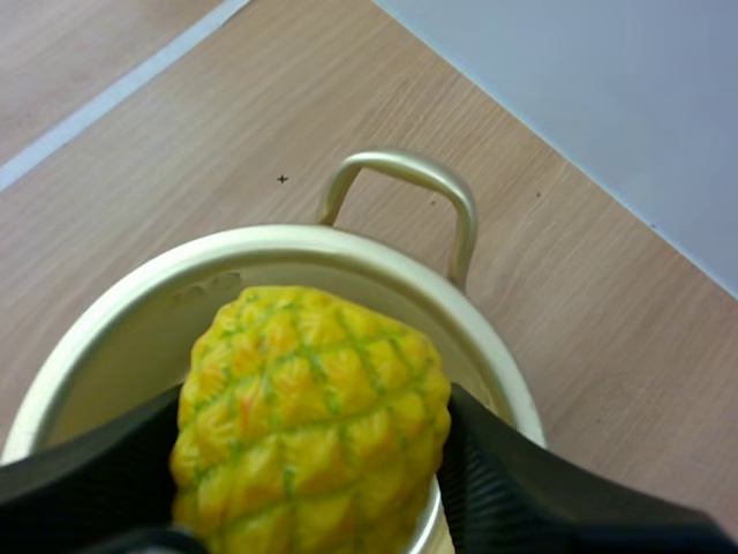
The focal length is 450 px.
(1) Q: distance between the pineapple near (313, 421) and the spot at pixel (467, 140)? (Unit: centimetres) A rough figure will do. Format: JSON
Solution: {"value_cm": 20}
(2) From where this photo was taken, how far away is the spot at pixel (441, 291)? (Unit: centimetres) A rough figure will do. Format: JSON
Solution: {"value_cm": 15}
(3) What distance separates the spot at pixel (241, 282) from the camera? (Unit: centimetres) A rough figure will do. Format: JSON
Solution: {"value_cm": 16}
(4) I'd like the distance from the camera to the pineapple near (313, 421). (Unit: centimetres) A rough figure will do. Format: JSON
Solution: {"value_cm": 8}
(5) Report the depth value at the spot at pixel (665, 284). (Unit: centimetres) A rough figure will do. Format: JSON
Solution: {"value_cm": 22}
